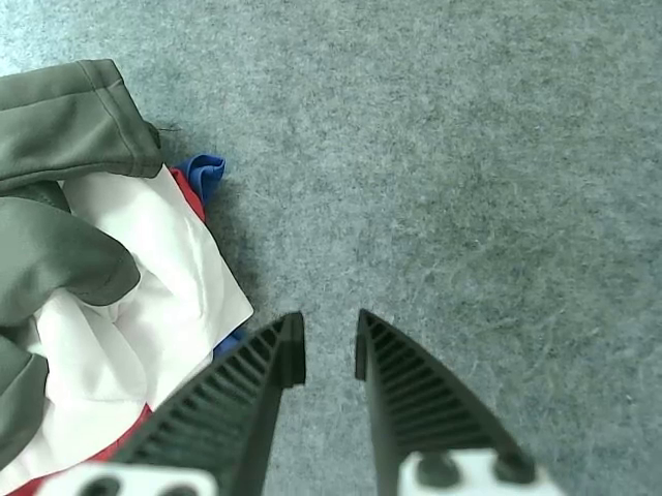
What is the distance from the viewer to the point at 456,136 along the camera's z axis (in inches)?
12.11

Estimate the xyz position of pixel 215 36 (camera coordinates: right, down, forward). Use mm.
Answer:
(-80, -149, 330)

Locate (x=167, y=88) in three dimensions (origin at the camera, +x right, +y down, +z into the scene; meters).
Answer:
(-0.113, -0.112, 0.327)

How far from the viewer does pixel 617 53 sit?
30.9 centimetres

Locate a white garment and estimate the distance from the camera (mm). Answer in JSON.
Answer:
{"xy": [136, 301], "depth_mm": 238}

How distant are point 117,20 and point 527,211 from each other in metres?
0.314

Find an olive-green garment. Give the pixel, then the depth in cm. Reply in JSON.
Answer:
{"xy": [62, 154], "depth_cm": 22.3}

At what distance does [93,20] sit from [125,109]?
132mm

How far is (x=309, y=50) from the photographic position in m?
0.323

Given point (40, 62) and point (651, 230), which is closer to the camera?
point (651, 230)

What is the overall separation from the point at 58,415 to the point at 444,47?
1.020 feet

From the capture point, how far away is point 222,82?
12.76 inches

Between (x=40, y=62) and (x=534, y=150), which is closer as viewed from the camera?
(x=534, y=150)

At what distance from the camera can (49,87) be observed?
250mm

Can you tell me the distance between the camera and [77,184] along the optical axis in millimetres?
234

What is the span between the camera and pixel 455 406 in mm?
92

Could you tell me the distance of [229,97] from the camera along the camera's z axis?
32.2cm

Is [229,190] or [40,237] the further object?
[229,190]

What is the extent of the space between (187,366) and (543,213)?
23.1 cm
